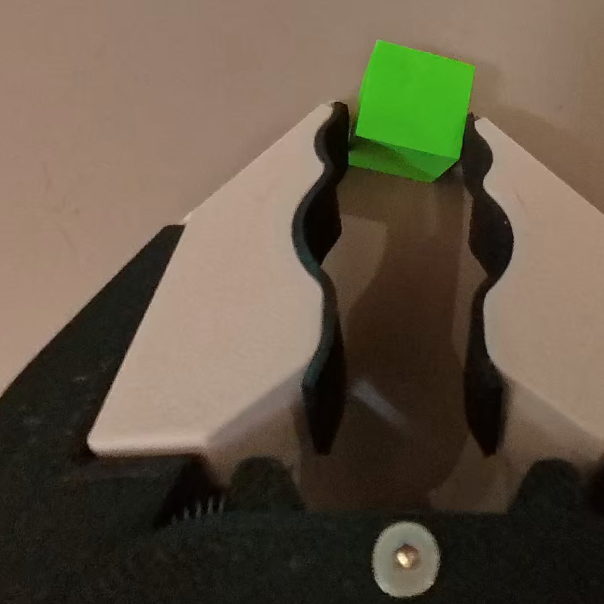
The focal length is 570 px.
Prompt: Estimate the camera's range to the point at (329, 340). (Unit: centimeters) Answer in a sentence.
Response: It's roughly 7.9 cm from the lens.

Prompt: The point at (51, 89) and the point at (209, 310): which is further from the camera? Tell me briefly.
Response: Probably the point at (51, 89).

Prompt: whether the point at (593, 199) is farther from the viewer than the point at (197, 393)
Write 1 for yes and 0 for no.
Response: 1

Prompt: Work out how far the point at (208, 208) is from the camera's viewpoint. (Unit: centimeters) Answer in a sentence.
Response: The depth is 10.3 cm.

Prompt: Give an estimate of the distance between the point at (329, 340) and the point at (197, 393). (Unit: centimeters) Answer in a sentence.
Response: It's about 1.7 cm.

